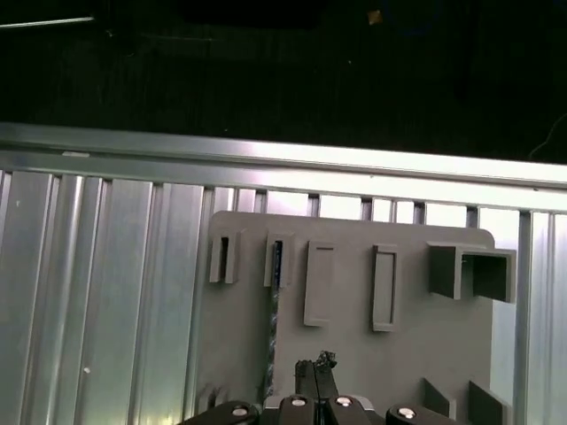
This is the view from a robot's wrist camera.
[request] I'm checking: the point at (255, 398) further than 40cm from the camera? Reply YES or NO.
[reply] NO
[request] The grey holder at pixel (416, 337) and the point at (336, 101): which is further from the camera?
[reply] The point at (336, 101)
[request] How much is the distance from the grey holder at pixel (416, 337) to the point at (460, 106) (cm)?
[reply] 103.7cm
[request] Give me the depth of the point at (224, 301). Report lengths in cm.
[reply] 25.5cm
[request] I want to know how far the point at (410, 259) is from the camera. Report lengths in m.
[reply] 0.254m
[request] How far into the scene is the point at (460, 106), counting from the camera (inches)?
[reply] 42.4in
